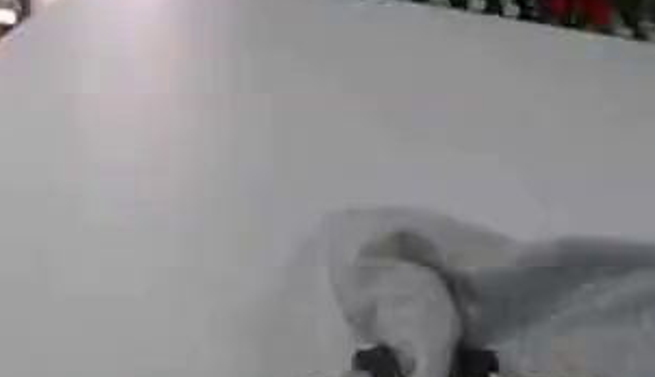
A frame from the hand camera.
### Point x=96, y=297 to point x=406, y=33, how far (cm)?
33.3

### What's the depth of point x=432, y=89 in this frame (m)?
0.436

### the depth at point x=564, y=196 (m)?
0.348

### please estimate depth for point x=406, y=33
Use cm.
51.5

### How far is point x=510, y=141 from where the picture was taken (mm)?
389

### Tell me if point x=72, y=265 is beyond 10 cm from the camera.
Yep.

